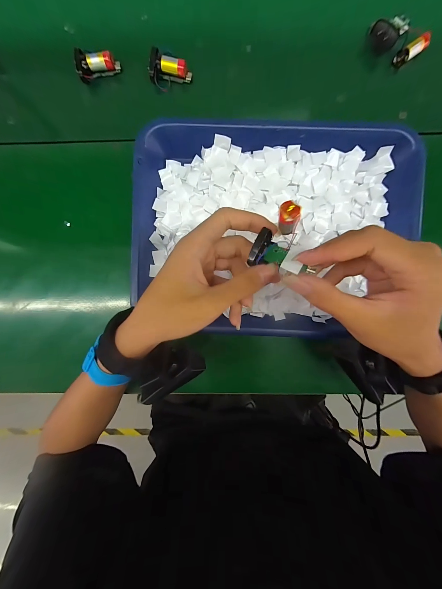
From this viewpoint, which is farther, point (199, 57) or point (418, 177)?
point (199, 57)

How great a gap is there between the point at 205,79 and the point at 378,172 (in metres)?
0.256

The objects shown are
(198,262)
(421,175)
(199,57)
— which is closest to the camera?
(198,262)

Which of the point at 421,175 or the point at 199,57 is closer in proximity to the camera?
the point at 421,175

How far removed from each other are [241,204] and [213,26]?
22.9 centimetres

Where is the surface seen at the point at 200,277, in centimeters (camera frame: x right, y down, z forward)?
(-1.6, -1.4, 17.3)

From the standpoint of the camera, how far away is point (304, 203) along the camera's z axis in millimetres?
276

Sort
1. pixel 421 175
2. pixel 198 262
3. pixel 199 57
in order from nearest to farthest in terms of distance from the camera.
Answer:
pixel 198 262 < pixel 421 175 < pixel 199 57

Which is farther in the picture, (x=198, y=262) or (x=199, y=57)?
(x=199, y=57)

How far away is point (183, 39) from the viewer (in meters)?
0.279

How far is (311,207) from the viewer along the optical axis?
0.275 meters

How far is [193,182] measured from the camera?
276 mm

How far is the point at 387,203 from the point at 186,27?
34.0cm

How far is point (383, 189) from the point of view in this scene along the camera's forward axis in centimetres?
27.7

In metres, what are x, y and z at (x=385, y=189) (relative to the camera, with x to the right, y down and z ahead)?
(0.208, -0.133, 0.276)

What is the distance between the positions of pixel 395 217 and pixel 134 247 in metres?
0.321

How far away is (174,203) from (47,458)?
1.092 feet

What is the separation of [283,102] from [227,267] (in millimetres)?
276

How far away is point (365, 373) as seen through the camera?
20.7 centimetres

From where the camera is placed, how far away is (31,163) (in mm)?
416

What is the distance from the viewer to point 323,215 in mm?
277

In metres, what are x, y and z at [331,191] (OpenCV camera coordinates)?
(0.139, -0.130, 0.273)

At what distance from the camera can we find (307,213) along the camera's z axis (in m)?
0.276
